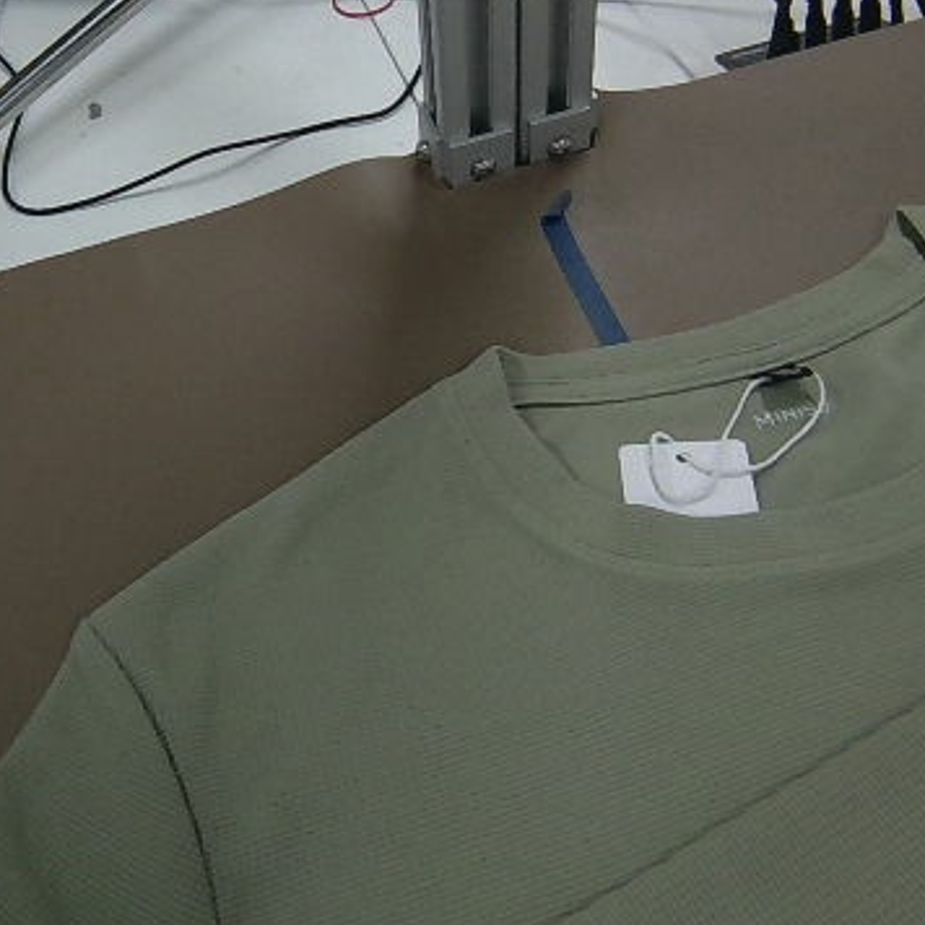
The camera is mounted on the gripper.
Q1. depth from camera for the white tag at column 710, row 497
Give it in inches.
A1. About 15.1 inches.

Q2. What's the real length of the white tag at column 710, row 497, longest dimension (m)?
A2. About 0.041 metres.

